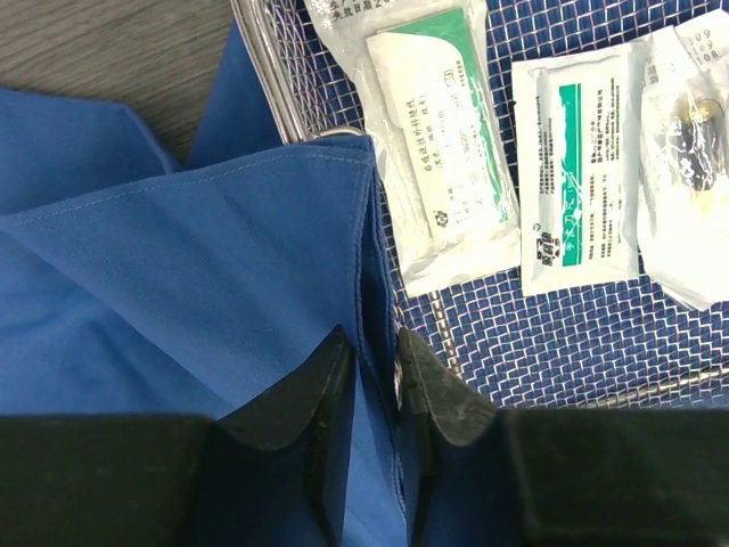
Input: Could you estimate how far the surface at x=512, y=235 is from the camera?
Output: 19.9cm
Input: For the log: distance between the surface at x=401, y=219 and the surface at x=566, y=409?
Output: 16.5cm
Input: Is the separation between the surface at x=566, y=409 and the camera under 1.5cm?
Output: no
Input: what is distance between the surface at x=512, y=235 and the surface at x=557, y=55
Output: 6.9cm
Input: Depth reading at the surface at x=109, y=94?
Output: 19.0cm
